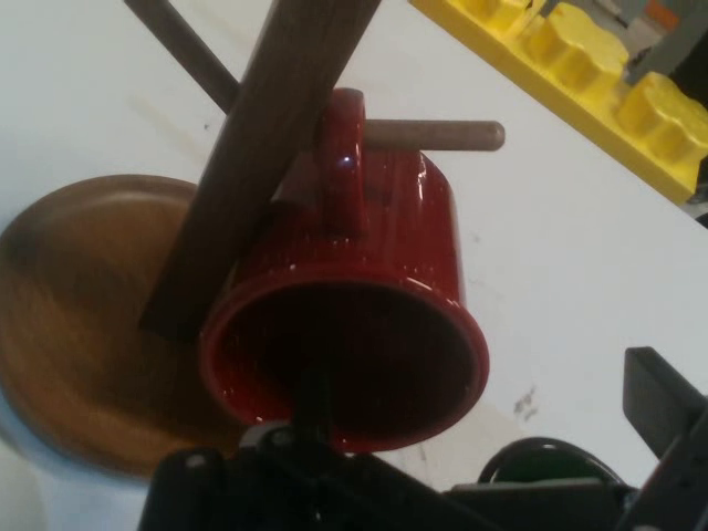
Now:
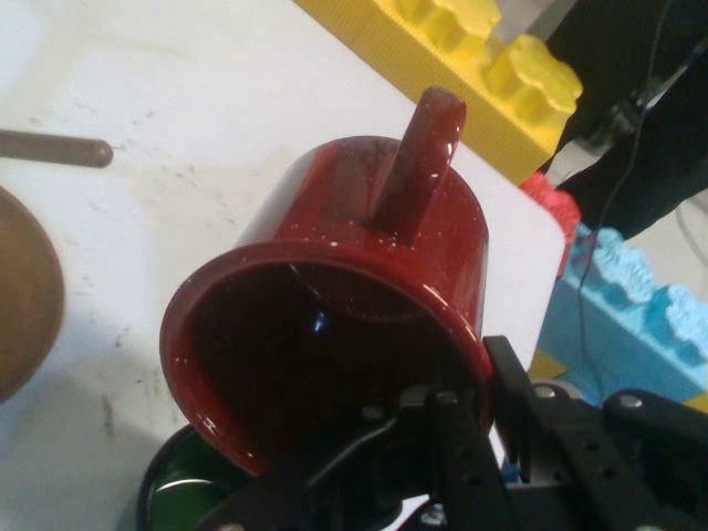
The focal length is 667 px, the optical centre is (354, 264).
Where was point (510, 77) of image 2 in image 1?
[646, 115]
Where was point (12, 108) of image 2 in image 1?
hidden
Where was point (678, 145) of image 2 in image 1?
out of view
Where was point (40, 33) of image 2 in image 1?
[244, 63]
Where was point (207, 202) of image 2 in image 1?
hidden
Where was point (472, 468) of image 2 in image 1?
on the gripper
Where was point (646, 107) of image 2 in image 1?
out of view
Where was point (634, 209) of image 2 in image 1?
out of view
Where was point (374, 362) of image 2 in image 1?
out of view
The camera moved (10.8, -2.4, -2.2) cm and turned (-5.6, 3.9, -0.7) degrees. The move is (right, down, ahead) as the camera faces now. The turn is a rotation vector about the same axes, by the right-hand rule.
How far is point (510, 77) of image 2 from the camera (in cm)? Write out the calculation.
In image 1: (646, 115)
Lens distortion: small
With the camera's turn undone = (646, 115) rotated by (5.6, -3.9, 0.7) degrees = (602, 53)
Parallax in x = 602 - 510 = 92 px
Pixels from centre = 602 - 354 = 248 px
Depth = (focal length × move right - pixels from centre × move ahead) / parallax = (667 × 10.8 - 248 × (-2.2)) / 92 = (7203.6 - (-545.6)) / 92 = 7749.2 / 92 = 84.2 cm
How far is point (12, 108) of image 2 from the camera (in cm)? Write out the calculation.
In image 1: hidden, so can't triangulate
Depth ≈ 41.0 cm
